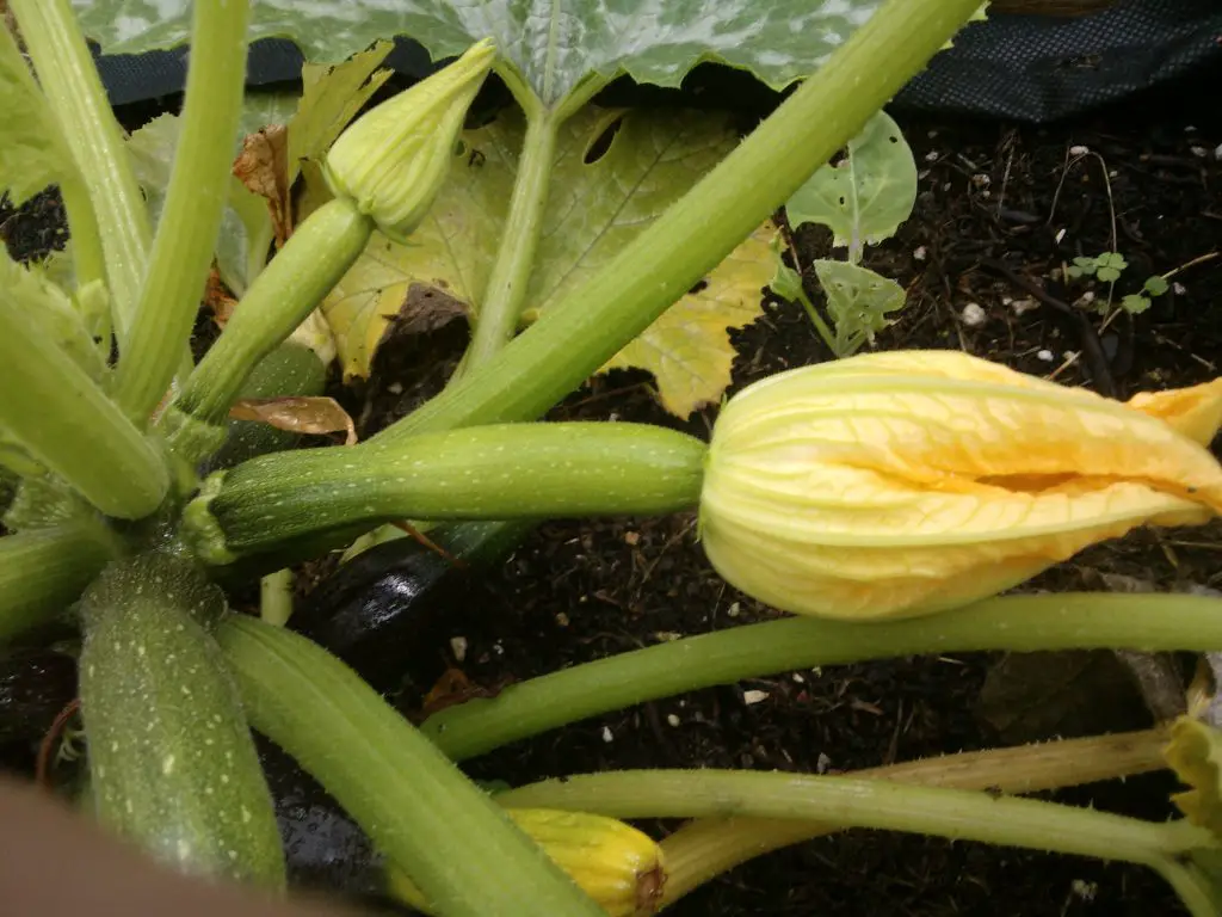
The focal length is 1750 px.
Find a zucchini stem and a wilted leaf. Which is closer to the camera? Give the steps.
Zucchini stem: pixel (874, 808), depth ~ 47.8 cm
Wilted leaf: pixel (572, 240), depth ~ 64.3 cm
Comparison: 47.8 < 64.3
Closer to the camera: zucchini stem
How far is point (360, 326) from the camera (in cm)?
63.6
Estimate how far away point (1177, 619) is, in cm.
44.1
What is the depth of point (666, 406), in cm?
62.2
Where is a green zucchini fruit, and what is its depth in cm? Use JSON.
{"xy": [172, 725], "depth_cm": 39.9}
